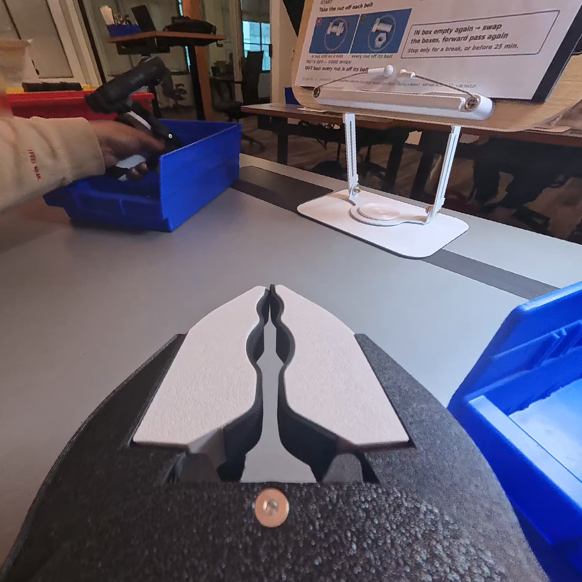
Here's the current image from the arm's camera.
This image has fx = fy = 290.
> Is it the case that the spot at [404, 357] is closer to the camera than the cream sleeve seen at [4, 165]? (yes/no)
Yes.
> Is it the case that the grey table seen at [115, 298] is closer to the camera than the white stand seen at [384, 221]? (yes/no)
Yes.
> Is it the case that the instruction sheet seen at [447, 21] is closer to the camera than the spot at [328, 424]? (yes/no)
No.
